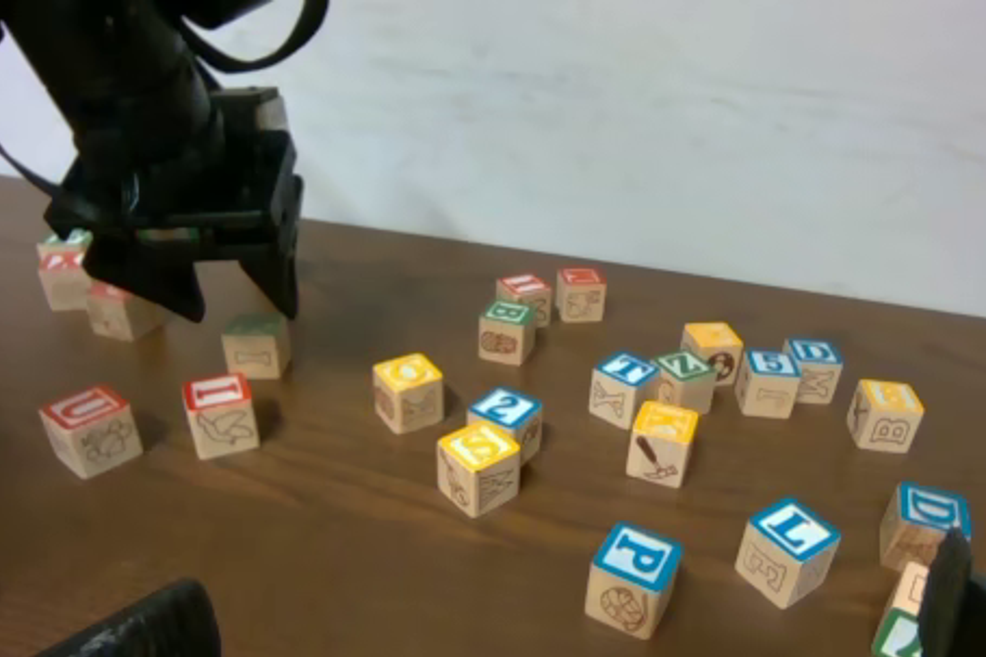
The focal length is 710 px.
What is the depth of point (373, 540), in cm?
32.4
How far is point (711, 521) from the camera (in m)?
0.354
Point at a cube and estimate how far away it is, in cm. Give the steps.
Position in the image: (792, 540)
Edge pixels: (750, 520), (822, 582)
Span in pixels = √((822 − 750)² + (582 − 520)²) = 95 px
Physical span ≈ 4.3 cm
Depth = focal length × physical span / span in pixels = 710 × 4.3 / 95 = 32.1 cm
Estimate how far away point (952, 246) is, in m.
0.565
